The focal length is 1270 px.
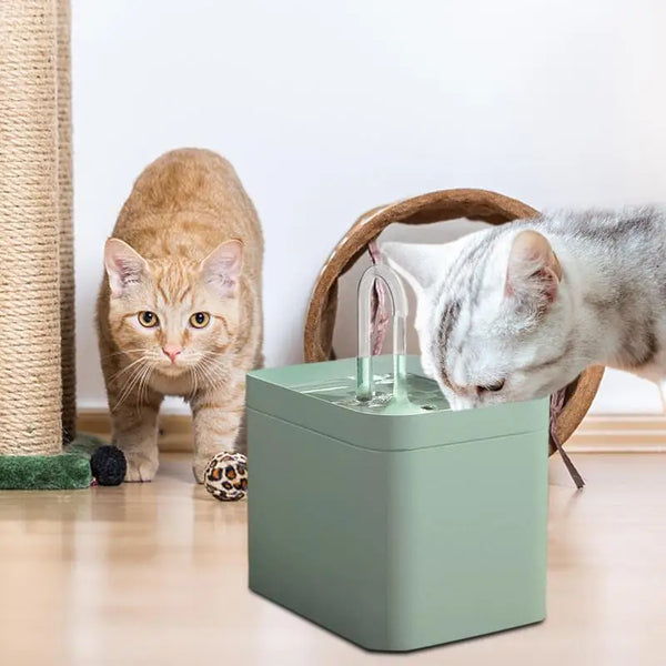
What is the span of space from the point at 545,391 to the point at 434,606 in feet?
1.05

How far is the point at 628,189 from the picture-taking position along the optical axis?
8.93ft

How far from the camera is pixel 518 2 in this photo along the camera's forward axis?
268cm

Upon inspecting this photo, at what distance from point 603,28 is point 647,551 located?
3.91 feet

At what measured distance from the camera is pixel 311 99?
8.85 ft

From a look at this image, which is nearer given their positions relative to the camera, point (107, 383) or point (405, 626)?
point (405, 626)

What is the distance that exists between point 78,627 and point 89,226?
125cm

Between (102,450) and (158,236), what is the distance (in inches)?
16.0

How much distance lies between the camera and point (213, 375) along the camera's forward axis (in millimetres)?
2318

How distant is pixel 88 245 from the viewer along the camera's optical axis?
2.72 m

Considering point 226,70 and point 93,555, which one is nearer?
point 93,555

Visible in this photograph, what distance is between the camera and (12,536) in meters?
2.04

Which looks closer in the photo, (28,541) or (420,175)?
(28,541)

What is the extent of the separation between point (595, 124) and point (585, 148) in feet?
0.18

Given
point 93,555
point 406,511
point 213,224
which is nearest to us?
point 406,511

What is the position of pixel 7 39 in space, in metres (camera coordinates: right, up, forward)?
(-0.58, 0.53, 2.28)

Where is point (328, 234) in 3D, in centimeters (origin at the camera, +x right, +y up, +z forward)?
(-1, 21, 275)

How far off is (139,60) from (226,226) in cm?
51

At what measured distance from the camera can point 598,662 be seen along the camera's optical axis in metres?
1.56

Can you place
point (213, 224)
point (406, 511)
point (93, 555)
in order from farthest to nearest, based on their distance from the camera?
point (213, 224) → point (93, 555) → point (406, 511)

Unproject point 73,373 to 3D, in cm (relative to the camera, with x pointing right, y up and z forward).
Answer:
(-53, -8, 260)

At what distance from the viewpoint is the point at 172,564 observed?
192 centimetres

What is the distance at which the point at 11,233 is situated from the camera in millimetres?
2307
